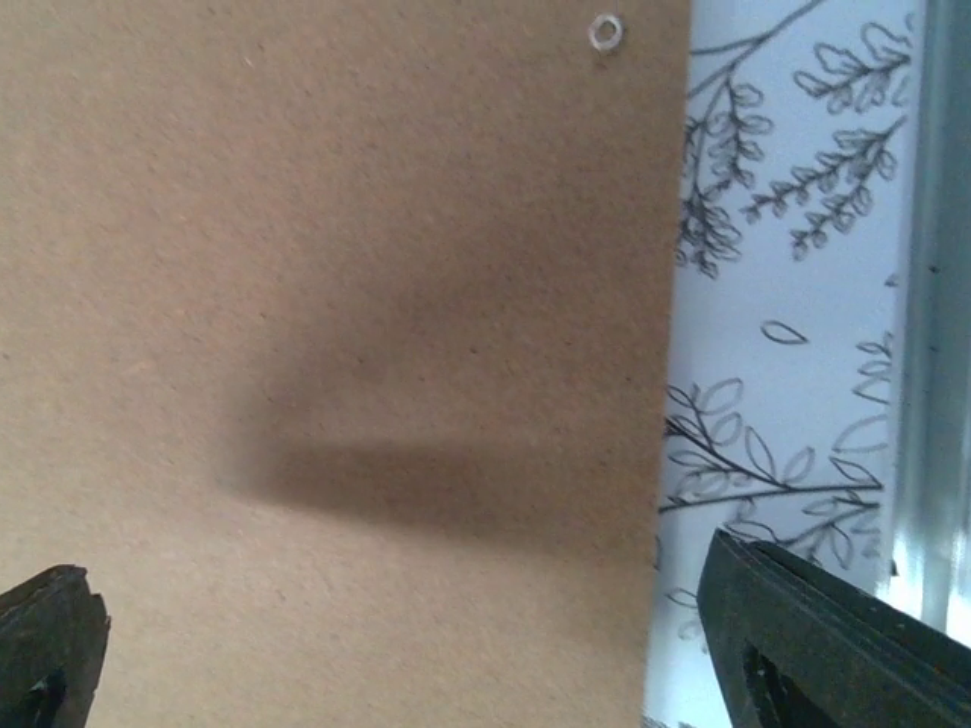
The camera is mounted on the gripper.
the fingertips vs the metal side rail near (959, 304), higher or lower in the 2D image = lower
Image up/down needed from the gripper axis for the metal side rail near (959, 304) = up
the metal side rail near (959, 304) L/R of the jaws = right
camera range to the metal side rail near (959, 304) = 8.0 cm
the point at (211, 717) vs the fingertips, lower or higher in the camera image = lower
